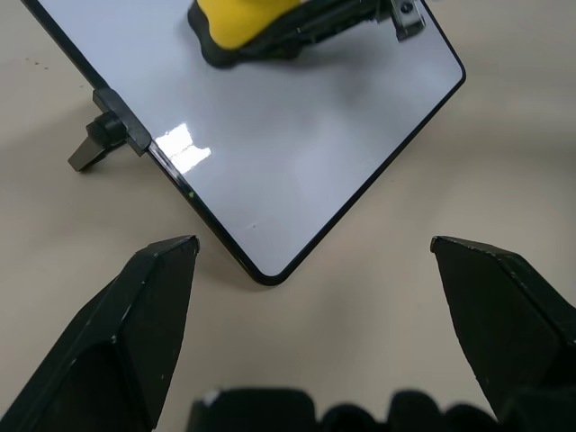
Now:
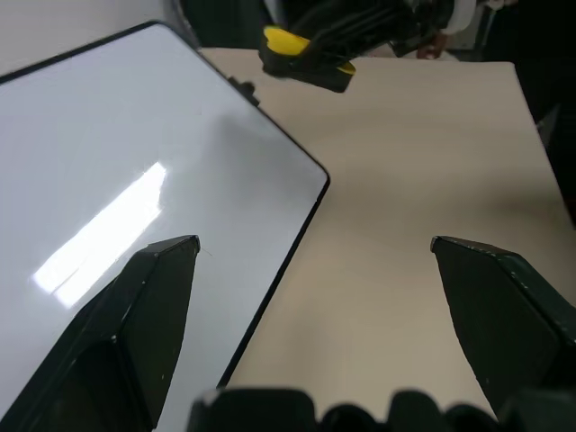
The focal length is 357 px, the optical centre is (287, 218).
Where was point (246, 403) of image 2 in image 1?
on the gripper
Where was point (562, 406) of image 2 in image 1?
on the gripper
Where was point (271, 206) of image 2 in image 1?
[417, 99]
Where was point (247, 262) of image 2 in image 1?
[383, 148]
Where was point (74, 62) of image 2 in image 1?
out of view
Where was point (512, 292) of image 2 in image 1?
on the gripper
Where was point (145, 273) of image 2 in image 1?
on the gripper
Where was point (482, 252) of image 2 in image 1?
on the gripper
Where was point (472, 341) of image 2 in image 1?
on the gripper
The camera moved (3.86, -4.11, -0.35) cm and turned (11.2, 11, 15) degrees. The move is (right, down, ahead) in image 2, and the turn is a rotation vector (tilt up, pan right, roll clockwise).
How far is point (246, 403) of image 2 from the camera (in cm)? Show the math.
Match in image 1: it moves with the camera, so can't triangulate
Depth by eye ≈ 5.2 cm
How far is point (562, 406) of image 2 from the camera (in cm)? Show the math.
Match in image 1: it moves with the camera, so can't triangulate
Depth by eye ≈ 4.8 cm
